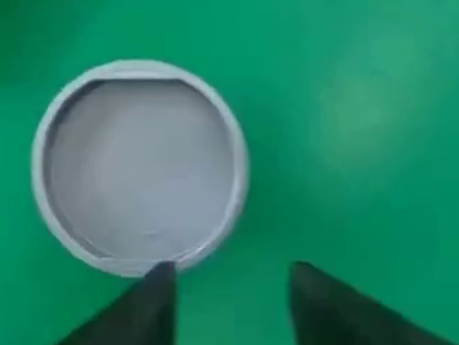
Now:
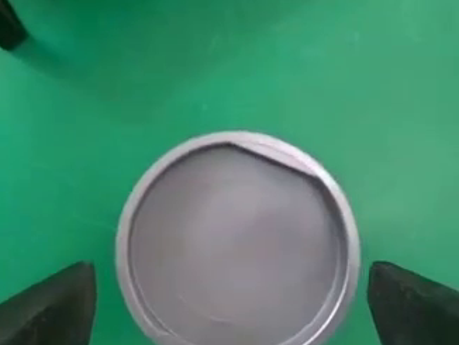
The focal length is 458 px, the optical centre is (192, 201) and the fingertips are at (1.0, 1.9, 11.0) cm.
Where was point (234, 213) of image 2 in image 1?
[124, 135]
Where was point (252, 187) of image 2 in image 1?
[133, 111]
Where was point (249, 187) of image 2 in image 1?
[131, 112]
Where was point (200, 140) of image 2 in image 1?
[71, 86]
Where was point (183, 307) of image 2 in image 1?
[114, 229]
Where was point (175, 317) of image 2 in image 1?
[113, 244]
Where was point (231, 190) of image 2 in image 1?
[118, 120]
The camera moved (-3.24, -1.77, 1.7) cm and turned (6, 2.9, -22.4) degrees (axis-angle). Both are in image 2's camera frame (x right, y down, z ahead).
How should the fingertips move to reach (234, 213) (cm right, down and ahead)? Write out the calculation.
In image 1: (124, 135)
Lens distortion: small
Corrected for the turn = (124, 135) rotated by (-6, -2.9, 22.4) degrees = (123, 157)
Disparity in x = 123 - 234 = -111 px
Pixels from centre = 123 - 192 = -69 px
Depth = (focal length * move right - pixels from centre * move ahead) / disparity = (458 * (-3.24) - (-69) * 1.7) / (-111) = (-1483.92 - (-117.3)) / (-111) = -1366.62 / (-111) = 12.3 cm
Right of the camera = (x - centre x) * depth / focal length = (234 - 192) * 12.3 / 458 = 1.1 cm
Down from the camera = (y - centre y) * depth / focal length = (213 - 201) * 12.3 / 458 = 0.3 cm
From the fingertips = (right, down, depth) - fingertips = (1.1, 0.3, 12.3) - (1.0, 1.9, 11.0) = (0.1, -1.6, 1.3) cm
Between the fingers? no
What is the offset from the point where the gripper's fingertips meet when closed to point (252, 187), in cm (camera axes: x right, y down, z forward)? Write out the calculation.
In image 1: (133, 111)
Lens distortion: small
Corrected for the turn = (133, 111) rotated by (-6, -2.9, 22.4) degrees = (140, 139)
Disparity in x = 140 - 252 = -112 px
Pixels from centre = 140 - 192 = -52 px
Depth = (focal length * move right - pixels from centre * move ahead) / disparity = (458 * (-3.24) - (-52) * 1.7) / (-112) = (-1483.92 - (-88.4)) / (-112) = -1395.52 / (-112) = 12.5 cm
Right of the camera = (x - centre x) * depth / focal length = (252 - 192) * 12.5 / 458 = 1.6 cm
Down from the camera = (y - centre y) * depth / focal length = (187 - 201) * 12.5 / 458 = -0.4 cm
From the fingertips = (right, down, depth) - fingertips = (1.6, -0.4, 12.5) - (1.0, 1.9, 11.0) = (0.6, -2.3, 1.5) cm
Between the fingers? no
